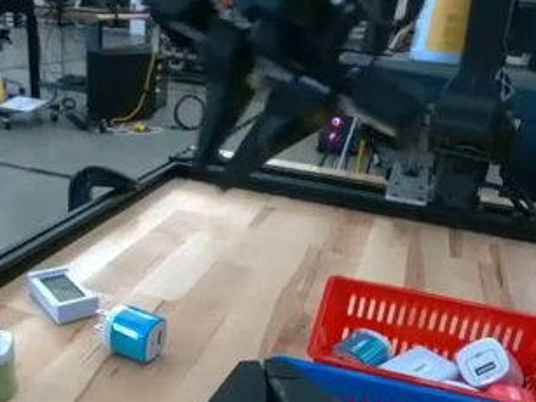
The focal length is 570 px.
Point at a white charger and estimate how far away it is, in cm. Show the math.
Position in the image: (487, 362)
Edge pixels: (458, 365), (515, 360)
Apparent size = √((515 − 458)² + (365 − 360)²) = 57 px
Real size ≈ 3.4 cm
Distance = focal length × real size / apparent size = 570 × 3.4 / 57 = 34.0 cm
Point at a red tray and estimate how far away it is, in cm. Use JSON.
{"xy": [437, 322], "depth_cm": 39.0}
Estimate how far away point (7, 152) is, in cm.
363.6
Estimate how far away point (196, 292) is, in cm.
48.9
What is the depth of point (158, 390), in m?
0.367
